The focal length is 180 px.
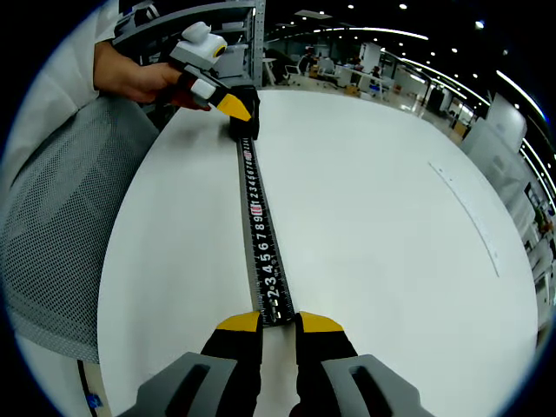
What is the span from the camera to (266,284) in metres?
0.12

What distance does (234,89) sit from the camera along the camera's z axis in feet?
0.76

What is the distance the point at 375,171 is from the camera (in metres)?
0.24

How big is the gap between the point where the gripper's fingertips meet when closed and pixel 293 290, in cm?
1.6

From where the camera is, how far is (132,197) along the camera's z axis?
0.19m

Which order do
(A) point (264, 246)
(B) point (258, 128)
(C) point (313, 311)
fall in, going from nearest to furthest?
1. (C) point (313, 311)
2. (A) point (264, 246)
3. (B) point (258, 128)

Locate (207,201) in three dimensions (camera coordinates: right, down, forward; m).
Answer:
(-0.080, -0.021, 0.189)

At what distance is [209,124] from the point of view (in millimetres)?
312

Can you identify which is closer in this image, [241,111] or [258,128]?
[241,111]

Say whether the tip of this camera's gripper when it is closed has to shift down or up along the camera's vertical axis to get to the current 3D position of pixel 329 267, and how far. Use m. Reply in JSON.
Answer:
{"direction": "up", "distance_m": 0.021}

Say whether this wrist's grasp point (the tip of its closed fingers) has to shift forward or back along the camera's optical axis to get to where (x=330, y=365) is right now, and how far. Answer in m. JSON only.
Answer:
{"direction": "back", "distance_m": 0.074}

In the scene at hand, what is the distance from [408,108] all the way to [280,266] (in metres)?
5.15

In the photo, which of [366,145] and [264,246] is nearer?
[264,246]

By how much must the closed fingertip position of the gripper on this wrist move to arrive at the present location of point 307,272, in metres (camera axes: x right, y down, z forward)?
(0.018, -0.018, 0.024)

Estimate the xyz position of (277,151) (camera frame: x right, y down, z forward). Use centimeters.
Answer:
(-0.4, -9.9, 25.1)

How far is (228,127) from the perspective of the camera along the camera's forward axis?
0.992ft

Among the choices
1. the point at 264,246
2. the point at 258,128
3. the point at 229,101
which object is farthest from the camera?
the point at 258,128

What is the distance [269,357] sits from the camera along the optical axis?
0.345 ft

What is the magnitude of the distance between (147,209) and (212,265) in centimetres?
11.6

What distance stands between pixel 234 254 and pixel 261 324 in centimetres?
7.5

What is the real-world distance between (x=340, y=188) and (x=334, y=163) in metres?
0.05

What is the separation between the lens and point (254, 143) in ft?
0.86

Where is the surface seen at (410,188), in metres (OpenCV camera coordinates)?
(0.200, -0.049, 0.230)

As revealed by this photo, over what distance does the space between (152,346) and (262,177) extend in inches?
8.34

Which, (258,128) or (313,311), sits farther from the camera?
(258,128)

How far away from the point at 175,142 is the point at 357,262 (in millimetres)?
336

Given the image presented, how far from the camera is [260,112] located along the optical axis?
35.0cm
